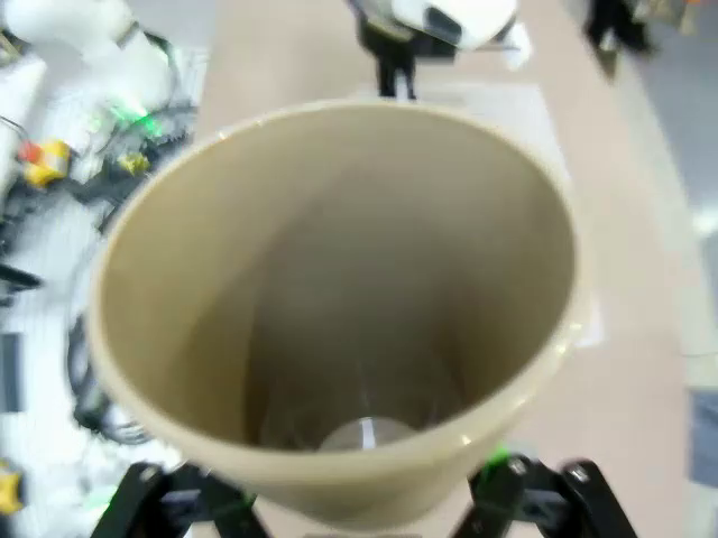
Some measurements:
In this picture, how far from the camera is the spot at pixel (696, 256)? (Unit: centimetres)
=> The spot at pixel (696, 256) sits about 124.9 cm away.
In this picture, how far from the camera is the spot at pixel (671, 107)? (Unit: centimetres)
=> The spot at pixel (671, 107) sits about 142.9 cm away.
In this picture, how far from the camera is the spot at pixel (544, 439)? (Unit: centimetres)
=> The spot at pixel (544, 439) sits about 37.6 cm away.
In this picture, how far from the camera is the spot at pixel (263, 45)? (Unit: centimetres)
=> The spot at pixel (263, 45) sits about 51.1 cm away.
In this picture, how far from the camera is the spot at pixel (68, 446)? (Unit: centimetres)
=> The spot at pixel (68, 446) sits about 51.2 cm away.
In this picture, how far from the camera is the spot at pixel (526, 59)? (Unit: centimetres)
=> The spot at pixel (526, 59) sits about 49.1 cm away.
